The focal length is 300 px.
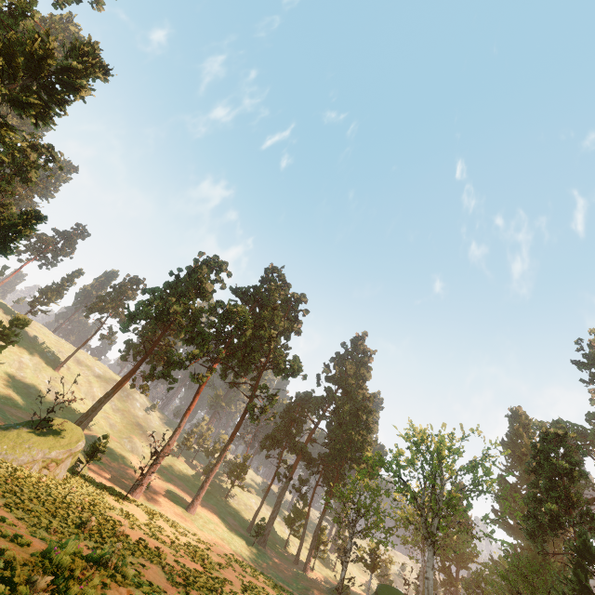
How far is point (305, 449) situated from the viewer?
5406 centimetres

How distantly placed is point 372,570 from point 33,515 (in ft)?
163

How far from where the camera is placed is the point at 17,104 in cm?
2772

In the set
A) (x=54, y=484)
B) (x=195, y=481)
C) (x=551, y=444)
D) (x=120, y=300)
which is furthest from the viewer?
(x=120, y=300)

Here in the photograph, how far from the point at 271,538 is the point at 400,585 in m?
52.3

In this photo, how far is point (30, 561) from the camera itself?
260 inches

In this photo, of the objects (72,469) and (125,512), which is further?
(72,469)

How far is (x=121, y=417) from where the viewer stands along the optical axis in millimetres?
62094

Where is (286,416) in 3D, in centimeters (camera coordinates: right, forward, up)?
(-211, 5869, -2357)

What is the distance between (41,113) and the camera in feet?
100

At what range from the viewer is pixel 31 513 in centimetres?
1405

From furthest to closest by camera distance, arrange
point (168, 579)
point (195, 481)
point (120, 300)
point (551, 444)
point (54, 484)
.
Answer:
1. point (120, 300)
2. point (195, 481)
3. point (551, 444)
4. point (54, 484)
5. point (168, 579)

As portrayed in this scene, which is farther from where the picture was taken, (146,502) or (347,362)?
(347,362)

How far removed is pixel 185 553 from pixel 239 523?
3404cm

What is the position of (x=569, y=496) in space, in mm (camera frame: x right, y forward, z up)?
(28079, 30719, -20591)

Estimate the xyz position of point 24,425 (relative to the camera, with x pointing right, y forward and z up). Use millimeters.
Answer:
(-20809, 22688, -9749)

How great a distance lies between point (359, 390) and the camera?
5562cm

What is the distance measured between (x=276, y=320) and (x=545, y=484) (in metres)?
37.4

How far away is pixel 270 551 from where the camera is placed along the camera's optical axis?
46.4 m

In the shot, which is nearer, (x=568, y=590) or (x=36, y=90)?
(x=568, y=590)

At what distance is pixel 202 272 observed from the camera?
142ft

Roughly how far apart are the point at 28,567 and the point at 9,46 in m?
39.9

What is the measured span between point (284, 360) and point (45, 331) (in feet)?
212
